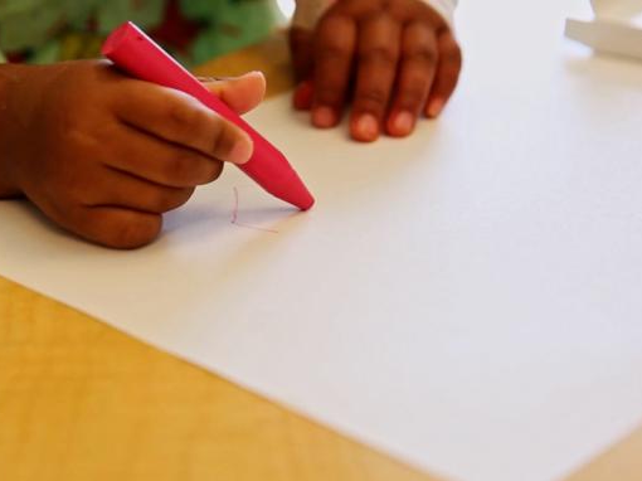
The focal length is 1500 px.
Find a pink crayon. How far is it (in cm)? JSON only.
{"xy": [179, 78], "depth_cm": 54.3}
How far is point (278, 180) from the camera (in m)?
0.57
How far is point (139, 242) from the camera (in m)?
0.55
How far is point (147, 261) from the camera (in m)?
0.54
